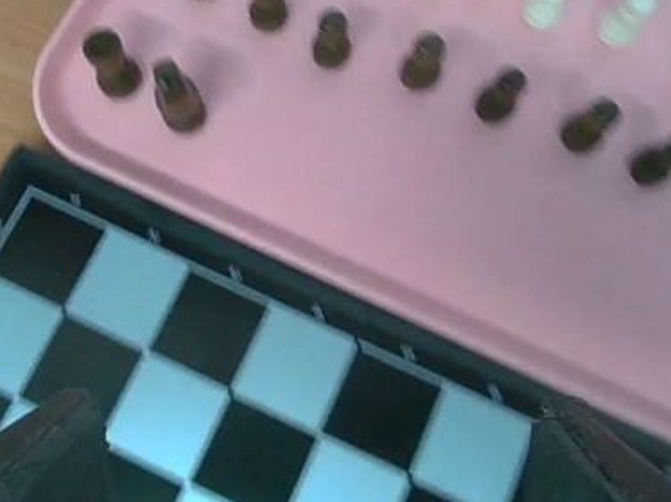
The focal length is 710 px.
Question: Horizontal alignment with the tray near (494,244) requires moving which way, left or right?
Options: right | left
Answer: right

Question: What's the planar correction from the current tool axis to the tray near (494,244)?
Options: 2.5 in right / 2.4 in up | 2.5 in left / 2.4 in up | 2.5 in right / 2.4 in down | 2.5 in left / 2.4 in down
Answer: 2.5 in right / 2.4 in down

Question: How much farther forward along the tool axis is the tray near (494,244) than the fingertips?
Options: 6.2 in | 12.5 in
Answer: 6.2 in

